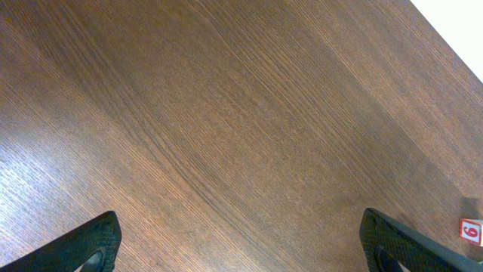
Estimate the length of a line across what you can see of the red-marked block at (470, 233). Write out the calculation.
Physical size ≈ 3.3 cm
Endpoints: (470, 219), (470, 242)
Apparent size = 242 − 219 = 23 px
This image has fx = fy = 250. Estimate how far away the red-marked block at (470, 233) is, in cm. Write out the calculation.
Distance from the camera = focal length × physical size ÷ apparent size = 250 × 3.3 ÷ 23 = 35.9 cm
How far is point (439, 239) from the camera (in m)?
0.358
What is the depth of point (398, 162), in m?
0.353
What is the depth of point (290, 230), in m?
0.329
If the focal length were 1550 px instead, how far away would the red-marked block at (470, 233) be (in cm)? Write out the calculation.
Distance from the camera = focal length × physical size ÷ apparent size = 1550 × 3.3 ÷ 23 = 222.4 cm
